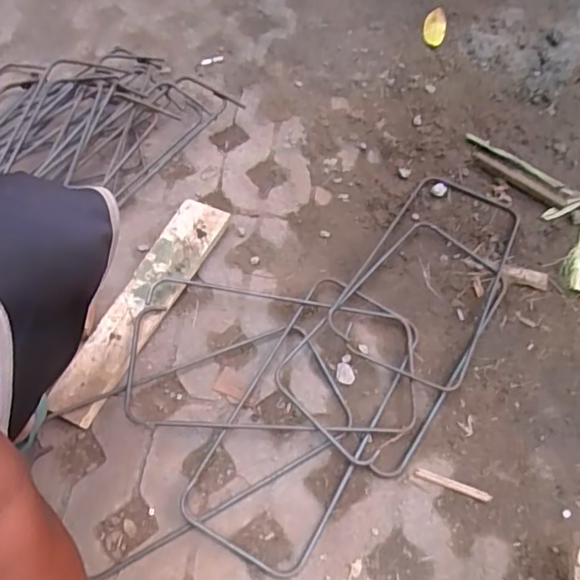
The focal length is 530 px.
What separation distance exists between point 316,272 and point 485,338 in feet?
0.808

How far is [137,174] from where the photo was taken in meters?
0.842

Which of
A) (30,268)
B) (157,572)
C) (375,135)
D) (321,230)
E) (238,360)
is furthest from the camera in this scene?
(375,135)

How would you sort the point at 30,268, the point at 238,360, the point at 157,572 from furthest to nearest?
the point at 238,360, the point at 157,572, the point at 30,268

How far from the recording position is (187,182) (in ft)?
2.799

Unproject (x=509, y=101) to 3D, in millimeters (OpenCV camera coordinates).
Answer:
(382, -328, 922)

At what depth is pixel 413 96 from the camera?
0.937 metres

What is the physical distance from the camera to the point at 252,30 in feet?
3.418

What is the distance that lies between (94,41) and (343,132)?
0.536 metres

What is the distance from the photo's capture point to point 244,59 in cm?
98.4

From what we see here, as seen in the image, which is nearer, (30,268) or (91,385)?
(30,268)

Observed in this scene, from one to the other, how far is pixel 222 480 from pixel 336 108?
0.634m

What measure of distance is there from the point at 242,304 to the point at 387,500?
30.9cm

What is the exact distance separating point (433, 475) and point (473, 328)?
0.207 metres

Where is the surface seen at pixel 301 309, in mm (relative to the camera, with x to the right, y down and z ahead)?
(15, 26, 718)

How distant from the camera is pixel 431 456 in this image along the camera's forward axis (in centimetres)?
64.4

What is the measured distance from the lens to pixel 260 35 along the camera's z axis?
3.390 ft

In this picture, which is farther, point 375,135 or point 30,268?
point 375,135

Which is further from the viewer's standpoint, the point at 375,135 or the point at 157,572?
the point at 375,135

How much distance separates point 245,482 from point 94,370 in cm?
23.4

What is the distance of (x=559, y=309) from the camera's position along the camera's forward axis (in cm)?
73.8

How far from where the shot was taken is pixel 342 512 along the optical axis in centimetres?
61.4

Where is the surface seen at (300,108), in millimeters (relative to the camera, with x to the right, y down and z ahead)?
(18, -314, 921)
